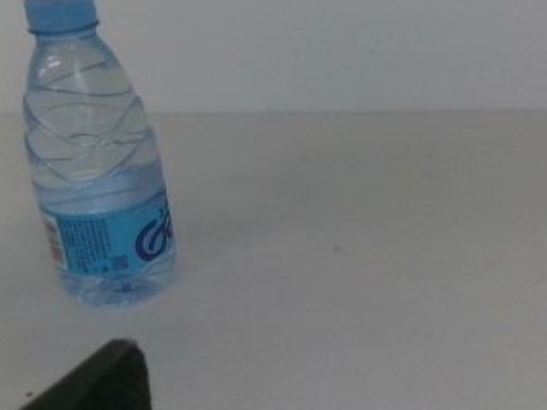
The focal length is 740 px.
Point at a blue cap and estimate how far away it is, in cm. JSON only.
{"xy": [61, 8], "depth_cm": 33.8}
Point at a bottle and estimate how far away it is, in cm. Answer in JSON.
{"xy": [97, 173], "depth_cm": 36.7}
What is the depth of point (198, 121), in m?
0.635
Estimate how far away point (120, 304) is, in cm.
40.5
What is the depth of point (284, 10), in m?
0.613
